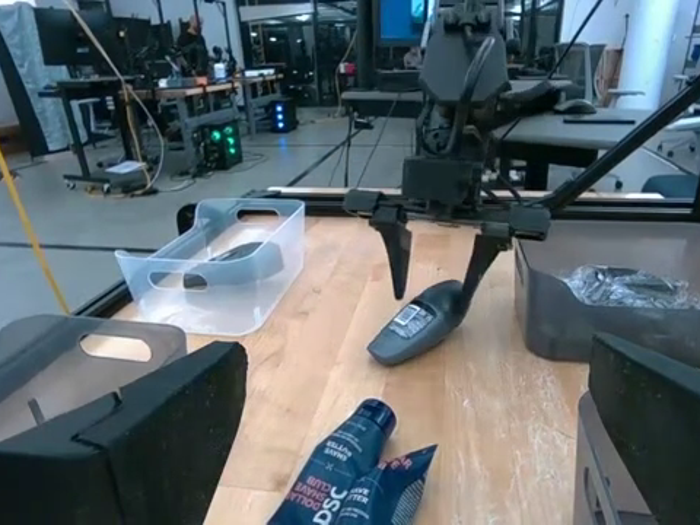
Of pixel <253, 428> and pixel <356, 372>, nearest the camera position is pixel <253, 428>.
In this image, the depth of pixel <123, 220> is roughly 123.4 inches.
Along the camera's viewing axis, pixel <285, 463> is 12.3 inches out.
